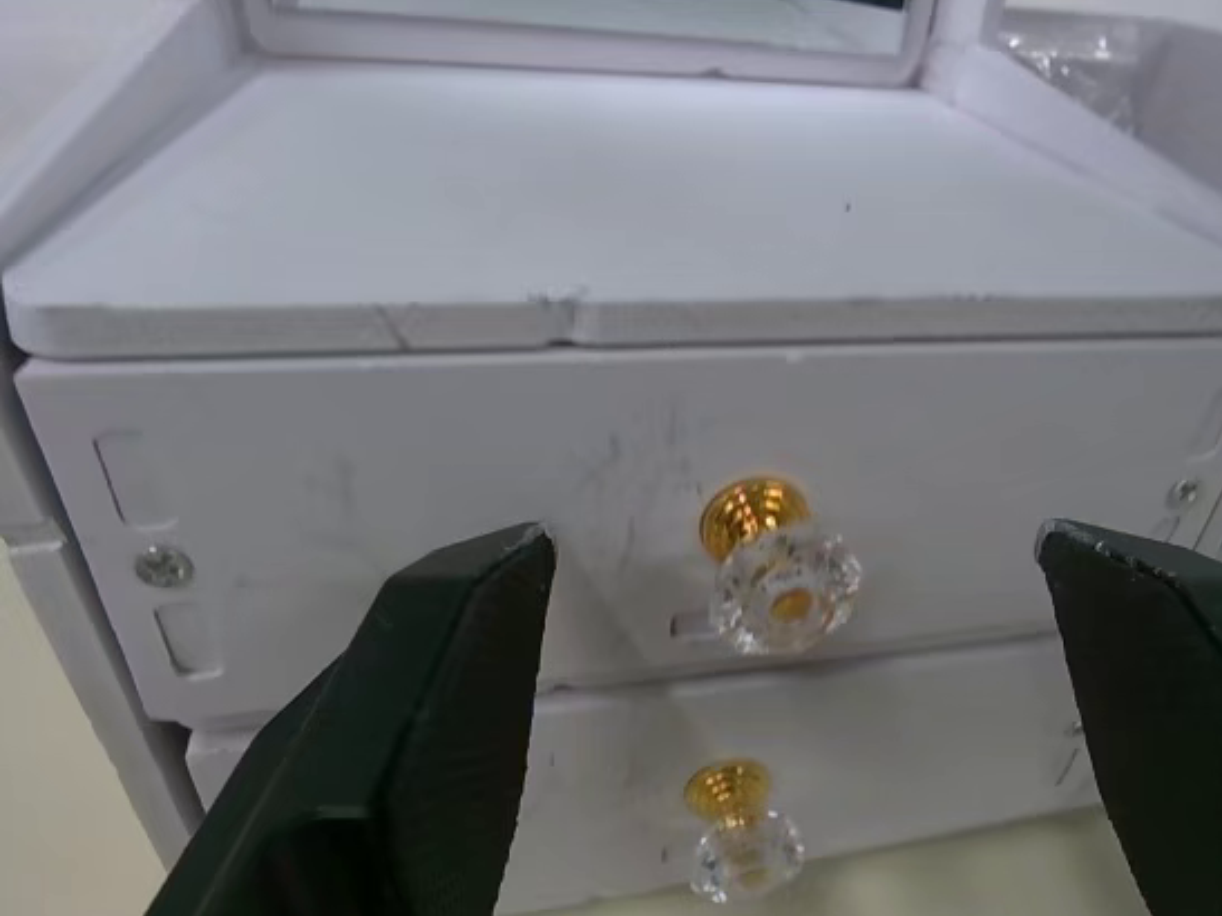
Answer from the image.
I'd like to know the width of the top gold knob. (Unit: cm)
2.3 centimeters
